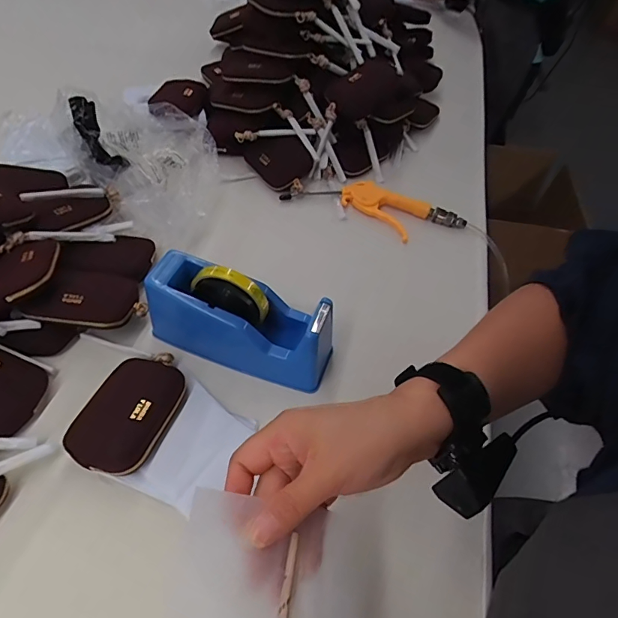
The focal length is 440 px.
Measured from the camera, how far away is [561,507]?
292mm

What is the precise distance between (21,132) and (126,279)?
0.351m

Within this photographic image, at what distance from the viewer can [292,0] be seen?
671 millimetres

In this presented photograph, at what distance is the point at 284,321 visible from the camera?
0.487 m

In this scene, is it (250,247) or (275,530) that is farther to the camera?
(250,247)

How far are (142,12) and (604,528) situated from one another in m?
1.619

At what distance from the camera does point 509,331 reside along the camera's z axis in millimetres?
332

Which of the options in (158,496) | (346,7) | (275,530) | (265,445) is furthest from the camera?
(346,7)

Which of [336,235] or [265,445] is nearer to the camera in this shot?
[265,445]

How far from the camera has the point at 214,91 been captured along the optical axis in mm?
741

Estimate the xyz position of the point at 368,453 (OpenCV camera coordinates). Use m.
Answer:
(0.037, 0.089, 0.267)

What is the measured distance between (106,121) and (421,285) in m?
0.553

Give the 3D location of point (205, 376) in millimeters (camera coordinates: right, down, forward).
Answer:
(-116, 75, 488)

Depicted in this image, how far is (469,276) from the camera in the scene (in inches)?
25.87

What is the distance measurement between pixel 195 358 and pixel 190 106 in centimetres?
52.1

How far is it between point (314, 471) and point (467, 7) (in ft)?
4.572

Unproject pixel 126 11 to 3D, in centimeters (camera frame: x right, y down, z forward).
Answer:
(-55.8, -90.8, 132.9)

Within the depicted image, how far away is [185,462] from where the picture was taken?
16.70 inches

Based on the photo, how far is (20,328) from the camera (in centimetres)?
47.5

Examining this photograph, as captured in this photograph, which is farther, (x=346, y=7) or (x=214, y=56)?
(x=214, y=56)

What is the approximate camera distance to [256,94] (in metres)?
0.717

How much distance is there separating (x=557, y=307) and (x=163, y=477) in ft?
1.231

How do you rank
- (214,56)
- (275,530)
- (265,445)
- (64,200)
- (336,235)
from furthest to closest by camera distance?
(214,56), (336,235), (64,200), (265,445), (275,530)
